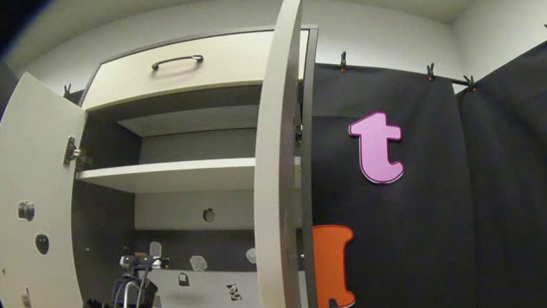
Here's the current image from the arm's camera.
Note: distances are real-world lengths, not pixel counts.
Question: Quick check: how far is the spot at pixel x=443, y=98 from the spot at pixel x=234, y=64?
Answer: 86.8 cm

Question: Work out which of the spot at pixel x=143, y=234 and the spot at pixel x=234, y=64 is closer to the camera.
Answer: The spot at pixel x=234, y=64

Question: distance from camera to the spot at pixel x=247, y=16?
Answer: 190.5 cm

